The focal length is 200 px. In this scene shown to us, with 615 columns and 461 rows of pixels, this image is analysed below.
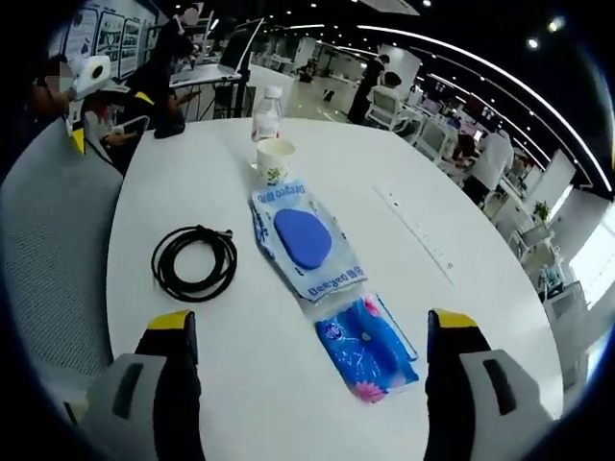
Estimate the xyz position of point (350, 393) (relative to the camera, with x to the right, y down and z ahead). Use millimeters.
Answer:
(46, 197, 176)

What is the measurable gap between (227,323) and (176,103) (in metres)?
1.697

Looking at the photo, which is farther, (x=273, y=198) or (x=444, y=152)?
(x=444, y=152)

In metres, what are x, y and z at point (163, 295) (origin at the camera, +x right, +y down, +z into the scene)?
(-0.186, 0.087, 0.196)

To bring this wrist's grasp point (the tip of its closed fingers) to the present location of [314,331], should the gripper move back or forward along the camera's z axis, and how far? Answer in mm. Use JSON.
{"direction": "forward", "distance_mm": 97}

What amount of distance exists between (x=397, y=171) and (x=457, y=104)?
10.128 ft

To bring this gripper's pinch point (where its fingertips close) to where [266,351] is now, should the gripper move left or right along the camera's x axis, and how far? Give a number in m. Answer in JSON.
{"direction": "left", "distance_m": 0.061}

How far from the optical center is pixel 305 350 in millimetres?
206

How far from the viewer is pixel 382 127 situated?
2578mm

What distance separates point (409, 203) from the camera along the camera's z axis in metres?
0.499

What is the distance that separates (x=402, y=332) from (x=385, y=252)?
15.0 centimetres

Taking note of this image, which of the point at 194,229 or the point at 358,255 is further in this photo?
the point at 358,255

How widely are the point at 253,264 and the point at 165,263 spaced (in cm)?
12.4

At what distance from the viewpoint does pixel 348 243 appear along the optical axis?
0.321m

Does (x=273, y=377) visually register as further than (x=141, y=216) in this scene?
No

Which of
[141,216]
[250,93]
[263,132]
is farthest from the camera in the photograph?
[250,93]

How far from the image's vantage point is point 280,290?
252 mm

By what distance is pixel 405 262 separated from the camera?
0.345 metres

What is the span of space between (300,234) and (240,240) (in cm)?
9.0

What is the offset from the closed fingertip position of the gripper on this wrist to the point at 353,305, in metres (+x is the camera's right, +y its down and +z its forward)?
(0.037, 0.037, 0.093)

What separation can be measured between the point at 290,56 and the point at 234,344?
6133 millimetres

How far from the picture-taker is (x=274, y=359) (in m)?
0.189

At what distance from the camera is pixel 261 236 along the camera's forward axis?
29.5 centimetres

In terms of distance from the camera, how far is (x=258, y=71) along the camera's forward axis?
167.1 cm

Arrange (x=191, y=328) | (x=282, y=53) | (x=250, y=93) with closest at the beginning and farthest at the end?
(x=191, y=328) → (x=250, y=93) → (x=282, y=53)

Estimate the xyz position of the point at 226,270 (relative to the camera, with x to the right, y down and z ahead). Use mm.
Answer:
(-108, 56, 238)

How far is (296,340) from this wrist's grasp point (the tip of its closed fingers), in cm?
11.9
